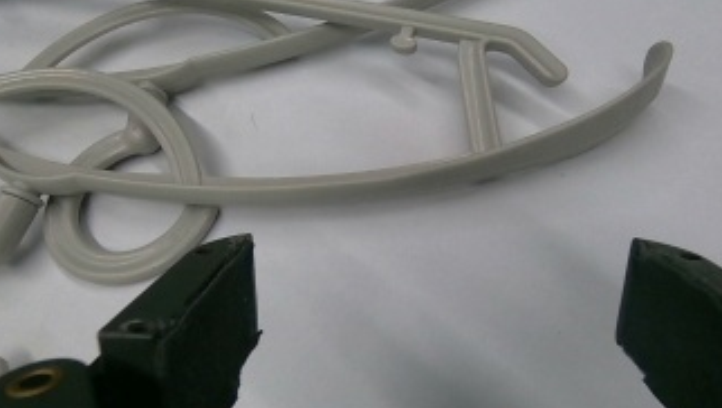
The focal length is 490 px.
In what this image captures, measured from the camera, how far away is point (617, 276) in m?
0.145

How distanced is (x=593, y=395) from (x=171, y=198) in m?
0.146

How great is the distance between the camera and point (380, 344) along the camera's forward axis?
14.5 cm

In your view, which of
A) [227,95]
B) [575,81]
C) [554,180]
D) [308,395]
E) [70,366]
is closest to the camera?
[70,366]

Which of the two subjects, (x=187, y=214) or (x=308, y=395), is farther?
(x=187, y=214)

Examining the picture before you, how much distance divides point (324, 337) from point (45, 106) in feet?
0.551

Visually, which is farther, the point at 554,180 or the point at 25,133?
the point at 25,133

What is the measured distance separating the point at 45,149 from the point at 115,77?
0.148 ft

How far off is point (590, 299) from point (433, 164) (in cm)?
6.4

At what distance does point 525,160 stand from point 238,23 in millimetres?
144

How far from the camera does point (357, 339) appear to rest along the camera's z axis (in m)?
0.147

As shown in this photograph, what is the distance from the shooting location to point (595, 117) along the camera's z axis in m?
0.156

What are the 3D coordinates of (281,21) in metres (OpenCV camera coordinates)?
(-0.035, -0.082, 0.225)

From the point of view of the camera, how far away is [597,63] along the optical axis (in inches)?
7.57

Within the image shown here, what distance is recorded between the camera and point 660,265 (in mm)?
79

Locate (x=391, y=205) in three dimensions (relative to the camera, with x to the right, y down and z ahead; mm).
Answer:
(11, 1, 171)

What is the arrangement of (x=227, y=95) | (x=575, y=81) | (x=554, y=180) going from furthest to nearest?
(x=227, y=95)
(x=575, y=81)
(x=554, y=180)

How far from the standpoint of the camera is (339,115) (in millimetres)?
196

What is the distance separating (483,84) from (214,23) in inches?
5.35

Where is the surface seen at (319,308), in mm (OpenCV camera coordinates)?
(-13, 33, 154)

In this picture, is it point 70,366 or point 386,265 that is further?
point 386,265

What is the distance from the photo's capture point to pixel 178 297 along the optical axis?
73mm

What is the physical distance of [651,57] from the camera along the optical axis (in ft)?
0.591
